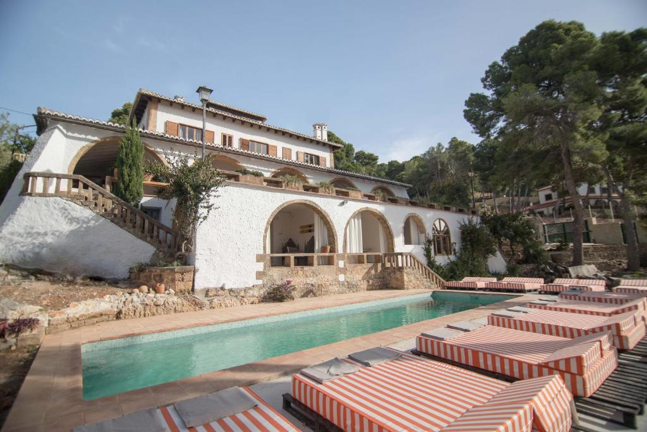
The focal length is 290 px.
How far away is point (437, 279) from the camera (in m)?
17.0

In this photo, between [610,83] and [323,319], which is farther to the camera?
[610,83]

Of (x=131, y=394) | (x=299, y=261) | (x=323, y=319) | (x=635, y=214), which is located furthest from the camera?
(x=635, y=214)

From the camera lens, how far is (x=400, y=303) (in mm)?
13016

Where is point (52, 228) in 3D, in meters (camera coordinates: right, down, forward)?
(-9.91, 0.44, 10.52)

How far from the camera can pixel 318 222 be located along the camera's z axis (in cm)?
1574

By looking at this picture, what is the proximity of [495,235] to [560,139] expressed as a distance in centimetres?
771

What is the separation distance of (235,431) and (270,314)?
7.10 m

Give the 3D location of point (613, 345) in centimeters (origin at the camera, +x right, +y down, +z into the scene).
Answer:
(471, 210, 467)

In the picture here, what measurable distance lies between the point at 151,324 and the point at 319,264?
27.3ft

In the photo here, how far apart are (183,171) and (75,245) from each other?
482 centimetres

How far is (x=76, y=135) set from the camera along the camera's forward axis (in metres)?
13.5

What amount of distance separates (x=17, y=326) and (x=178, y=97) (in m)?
18.1

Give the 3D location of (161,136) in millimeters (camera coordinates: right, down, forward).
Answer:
(-8625, -4237, 15281)

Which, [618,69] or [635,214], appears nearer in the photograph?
[618,69]

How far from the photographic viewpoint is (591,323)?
5.61 m

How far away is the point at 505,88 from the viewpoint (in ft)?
64.4

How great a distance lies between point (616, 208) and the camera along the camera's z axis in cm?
3506

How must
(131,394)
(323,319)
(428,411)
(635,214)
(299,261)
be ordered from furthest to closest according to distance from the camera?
(635,214), (299,261), (323,319), (131,394), (428,411)

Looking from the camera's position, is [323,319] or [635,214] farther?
[635,214]

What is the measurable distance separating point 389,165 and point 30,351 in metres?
47.0

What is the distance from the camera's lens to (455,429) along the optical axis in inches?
93.7

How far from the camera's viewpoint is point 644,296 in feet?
27.2
